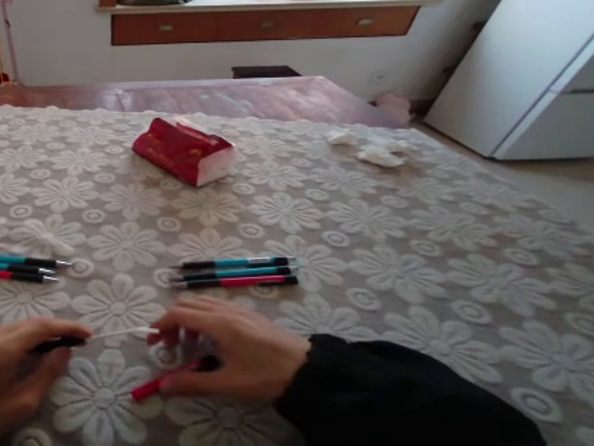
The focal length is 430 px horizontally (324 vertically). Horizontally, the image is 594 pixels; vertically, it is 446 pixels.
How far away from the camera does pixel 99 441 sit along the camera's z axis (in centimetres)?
32.5

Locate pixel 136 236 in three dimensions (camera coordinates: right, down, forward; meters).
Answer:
(-0.176, 0.026, 0.493)

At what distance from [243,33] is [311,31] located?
31.8 centimetres

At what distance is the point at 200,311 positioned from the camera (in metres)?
0.38

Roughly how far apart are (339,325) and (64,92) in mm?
750

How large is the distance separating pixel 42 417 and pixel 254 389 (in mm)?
163

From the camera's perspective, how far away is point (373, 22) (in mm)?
2082

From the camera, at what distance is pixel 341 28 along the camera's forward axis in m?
2.04

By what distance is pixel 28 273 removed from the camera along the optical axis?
1.329ft

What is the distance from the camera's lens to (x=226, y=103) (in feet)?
2.80

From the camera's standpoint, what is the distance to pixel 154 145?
0.60 metres

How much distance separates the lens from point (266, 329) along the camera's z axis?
36.3cm

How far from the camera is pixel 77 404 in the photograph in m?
0.34

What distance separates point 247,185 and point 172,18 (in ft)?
4.89

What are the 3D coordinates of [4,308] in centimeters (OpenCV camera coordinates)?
(-26.8, 12.0, 37.1)

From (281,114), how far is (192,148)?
0.33m

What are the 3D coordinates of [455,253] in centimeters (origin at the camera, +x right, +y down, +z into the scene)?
(16.0, 3.8, 61.6)

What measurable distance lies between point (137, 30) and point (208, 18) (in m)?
0.31
